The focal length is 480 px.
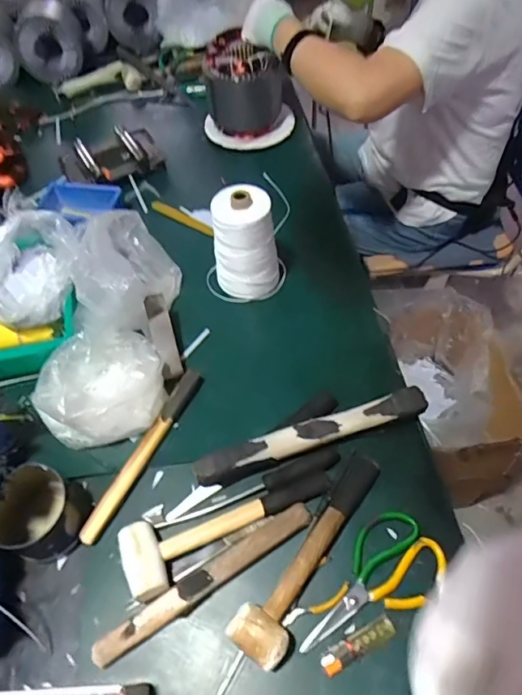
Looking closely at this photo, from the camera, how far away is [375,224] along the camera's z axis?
119.0 cm

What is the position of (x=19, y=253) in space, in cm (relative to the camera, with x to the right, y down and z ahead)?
(-39.7, -15.4, 79.0)

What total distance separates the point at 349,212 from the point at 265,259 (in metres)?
0.553

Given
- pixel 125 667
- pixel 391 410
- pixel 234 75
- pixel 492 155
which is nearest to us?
pixel 125 667

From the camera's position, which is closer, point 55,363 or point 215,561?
point 215,561

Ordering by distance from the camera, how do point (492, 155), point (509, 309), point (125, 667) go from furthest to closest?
point (509, 309) → point (492, 155) → point (125, 667)

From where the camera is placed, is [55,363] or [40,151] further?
[40,151]

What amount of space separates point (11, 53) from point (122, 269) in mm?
974

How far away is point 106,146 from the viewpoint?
3.505 feet

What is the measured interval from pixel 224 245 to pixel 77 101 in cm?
84.7

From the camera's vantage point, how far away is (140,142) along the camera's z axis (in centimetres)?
104.2

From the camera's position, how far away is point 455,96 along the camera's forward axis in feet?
2.956

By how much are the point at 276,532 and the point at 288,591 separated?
7.0cm

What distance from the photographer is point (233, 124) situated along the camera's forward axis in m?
1.051

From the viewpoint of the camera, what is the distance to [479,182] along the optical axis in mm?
1103

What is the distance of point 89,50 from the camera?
141.9cm

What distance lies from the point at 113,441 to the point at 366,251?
0.846 metres

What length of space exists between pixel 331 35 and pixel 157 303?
0.810 meters

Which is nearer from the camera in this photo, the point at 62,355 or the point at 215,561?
the point at 215,561

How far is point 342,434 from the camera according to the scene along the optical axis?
0.623 metres

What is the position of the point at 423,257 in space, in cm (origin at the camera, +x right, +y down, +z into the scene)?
(42.1, -23.2, 124.3)

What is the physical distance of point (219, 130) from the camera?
107.0 centimetres

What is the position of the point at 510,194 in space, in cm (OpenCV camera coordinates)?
(65.7, -40.3, 126.4)
